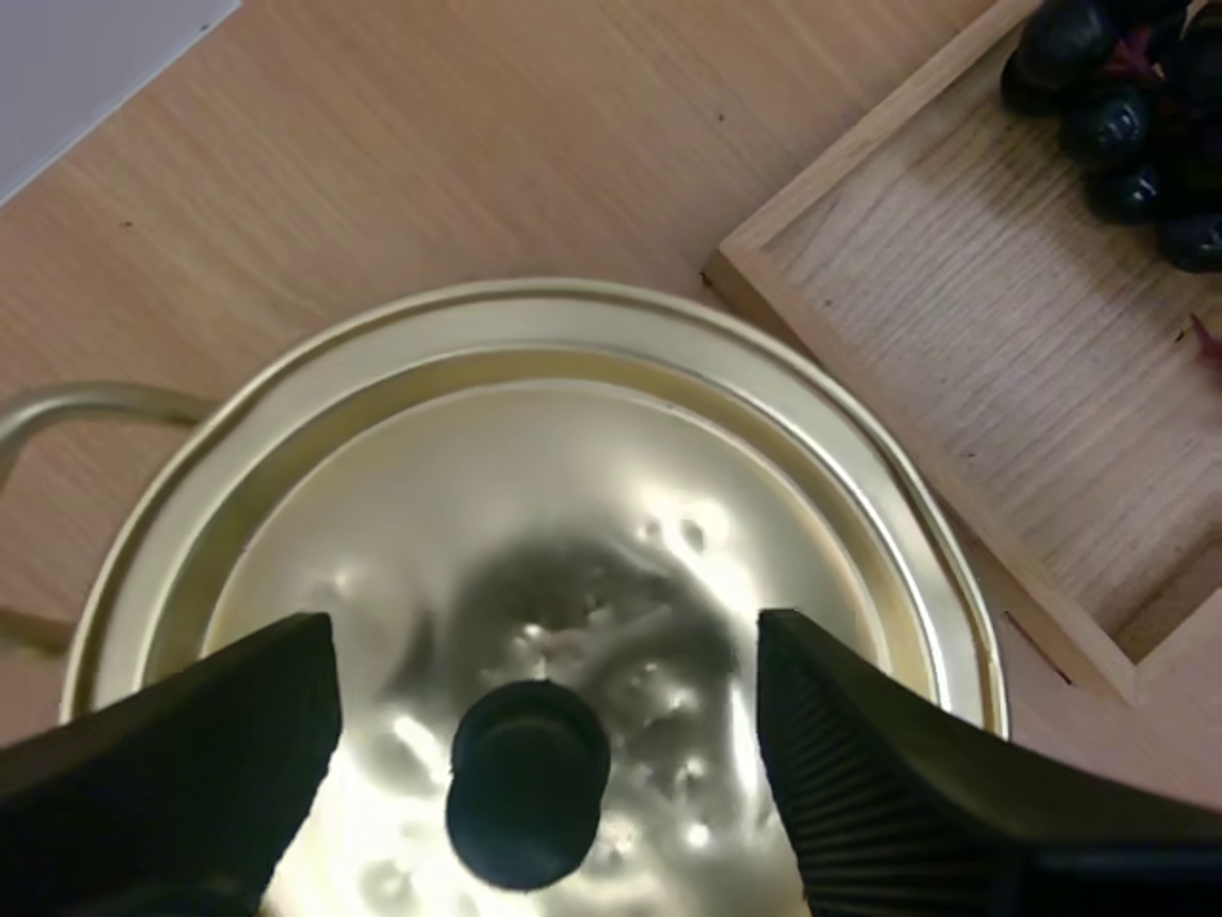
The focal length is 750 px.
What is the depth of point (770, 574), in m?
0.139
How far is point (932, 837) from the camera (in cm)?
6.1
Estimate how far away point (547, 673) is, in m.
0.133
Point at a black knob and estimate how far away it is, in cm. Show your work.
Position in the image: (529, 788)
Endpoints: (452, 778), (604, 792)
Apparent size = sqrt((604 - 452)^2 + (792 - 778)^2) = 153 px
Real size ≈ 2.4 cm
Distance from the camera = focal length * real size / apparent size = 750 * 2.4 / 153 = 11.8 cm
